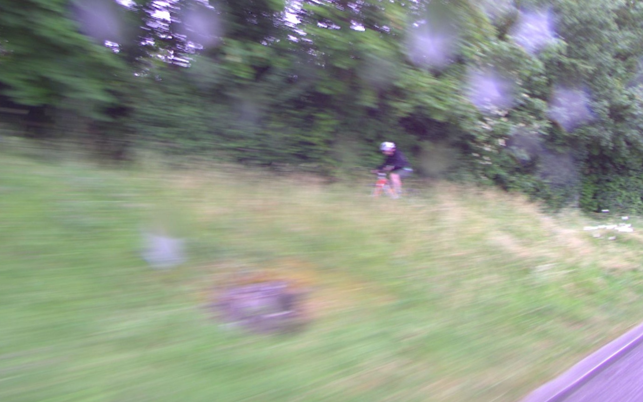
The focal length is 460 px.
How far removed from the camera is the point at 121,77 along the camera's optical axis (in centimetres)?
938

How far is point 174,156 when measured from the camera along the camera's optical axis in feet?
31.1

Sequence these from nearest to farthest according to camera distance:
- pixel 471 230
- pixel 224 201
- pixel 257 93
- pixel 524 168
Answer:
pixel 224 201
pixel 471 230
pixel 257 93
pixel 524 168

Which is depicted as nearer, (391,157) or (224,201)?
(224,201)

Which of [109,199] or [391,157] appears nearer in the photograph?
[109,199]

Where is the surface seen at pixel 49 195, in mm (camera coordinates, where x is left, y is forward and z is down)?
(2829, 4667, -55)

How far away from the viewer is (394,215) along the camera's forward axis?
25.2ft

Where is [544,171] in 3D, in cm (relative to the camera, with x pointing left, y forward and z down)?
(-766, 1626, -99)

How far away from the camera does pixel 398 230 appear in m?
7.47

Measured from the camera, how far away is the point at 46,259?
416 cm

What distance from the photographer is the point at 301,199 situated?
23.3 feet

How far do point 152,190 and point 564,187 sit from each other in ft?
48.5

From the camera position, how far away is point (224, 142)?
1009cm

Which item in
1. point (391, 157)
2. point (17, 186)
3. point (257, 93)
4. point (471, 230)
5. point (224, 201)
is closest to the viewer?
point (17, 186)

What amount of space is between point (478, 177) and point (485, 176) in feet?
1.00

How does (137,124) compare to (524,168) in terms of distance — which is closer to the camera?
(137,124)

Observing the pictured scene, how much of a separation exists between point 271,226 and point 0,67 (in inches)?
248

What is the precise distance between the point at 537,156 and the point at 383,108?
5.91 meters

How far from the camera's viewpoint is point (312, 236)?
6.24 m

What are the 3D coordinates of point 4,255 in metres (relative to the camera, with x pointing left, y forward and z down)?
(2.81, 3.98, 0.46)

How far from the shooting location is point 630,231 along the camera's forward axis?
32.7 ft

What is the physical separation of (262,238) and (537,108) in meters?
13.1

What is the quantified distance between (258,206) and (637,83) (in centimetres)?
1742
